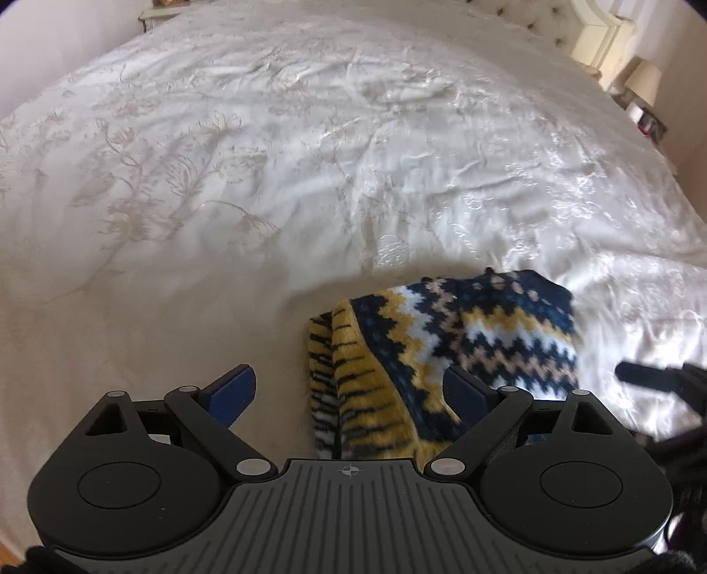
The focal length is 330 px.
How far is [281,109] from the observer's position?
1.190 ft

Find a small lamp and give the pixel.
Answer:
(643,82)

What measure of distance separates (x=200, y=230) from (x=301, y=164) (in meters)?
0.125

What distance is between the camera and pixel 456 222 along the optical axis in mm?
307

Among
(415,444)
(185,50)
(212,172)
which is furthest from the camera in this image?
(185,50)

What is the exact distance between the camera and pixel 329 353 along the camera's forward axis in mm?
217

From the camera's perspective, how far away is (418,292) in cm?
22.8

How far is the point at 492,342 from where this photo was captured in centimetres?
19.8

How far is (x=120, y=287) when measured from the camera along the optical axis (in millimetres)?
219

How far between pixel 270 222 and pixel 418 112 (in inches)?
11.92

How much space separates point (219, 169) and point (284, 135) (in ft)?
0.289

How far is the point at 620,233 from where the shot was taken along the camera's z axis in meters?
0.383

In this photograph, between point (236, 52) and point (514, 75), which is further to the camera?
point (514, 75)

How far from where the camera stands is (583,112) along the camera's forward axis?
680 millimetres

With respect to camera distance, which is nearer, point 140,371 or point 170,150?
point 140,371

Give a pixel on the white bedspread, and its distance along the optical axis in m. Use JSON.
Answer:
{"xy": [309, 177], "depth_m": 0.306}

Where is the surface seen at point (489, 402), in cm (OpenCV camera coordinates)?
(4.2, 3.3, 9.2)

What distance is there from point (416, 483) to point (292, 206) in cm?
26.3

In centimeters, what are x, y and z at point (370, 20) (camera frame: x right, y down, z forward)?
(5.2, -81.3, 71.2)
